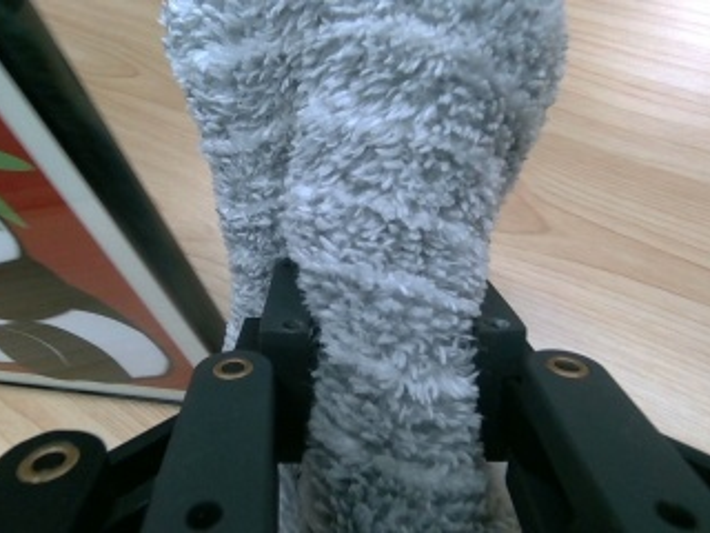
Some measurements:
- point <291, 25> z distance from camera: 7.8 centimetres
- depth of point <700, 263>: 17.6 centimetres
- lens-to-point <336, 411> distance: 7.8 centimetres
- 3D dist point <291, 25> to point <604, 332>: 15.1 centimetres
